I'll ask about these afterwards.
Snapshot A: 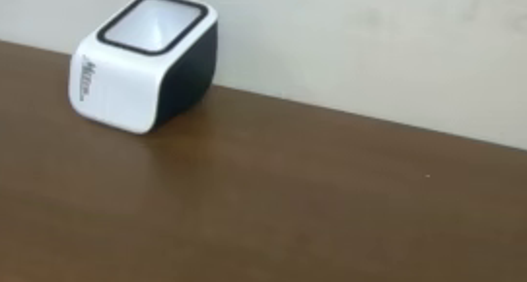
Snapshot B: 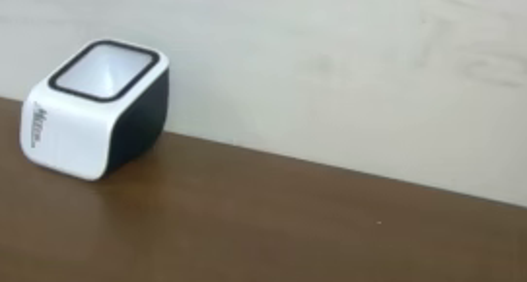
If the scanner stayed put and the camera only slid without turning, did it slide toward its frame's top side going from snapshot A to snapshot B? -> yes
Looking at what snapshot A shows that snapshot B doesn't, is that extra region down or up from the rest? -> down
